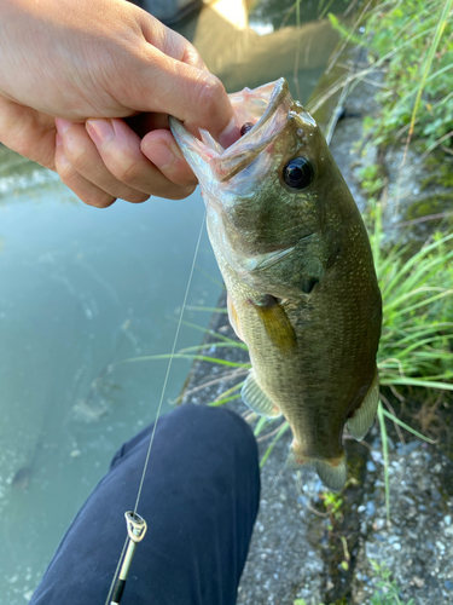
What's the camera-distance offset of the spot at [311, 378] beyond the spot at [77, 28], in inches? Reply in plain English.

The spot at [311, 378] is farther by 2.2 in.

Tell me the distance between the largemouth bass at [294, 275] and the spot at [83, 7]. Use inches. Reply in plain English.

That's roughly 6.5 in.

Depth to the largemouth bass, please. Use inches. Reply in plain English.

9.7 in or so.

